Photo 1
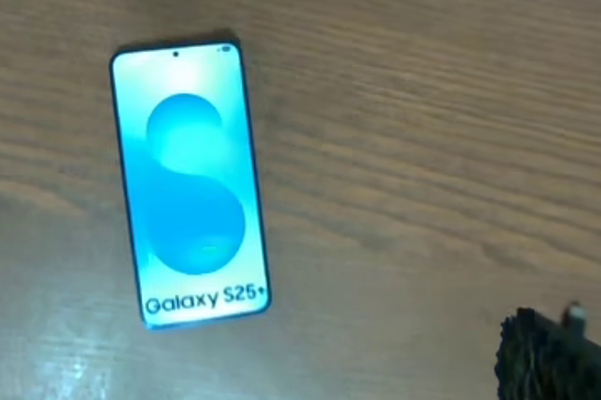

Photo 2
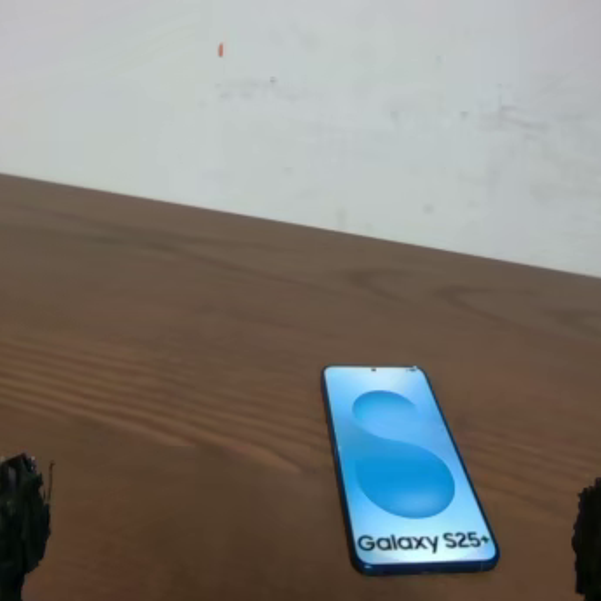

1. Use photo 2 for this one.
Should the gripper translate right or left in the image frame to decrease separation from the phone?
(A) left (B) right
(B) right
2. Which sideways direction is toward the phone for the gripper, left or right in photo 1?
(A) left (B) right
(A) left
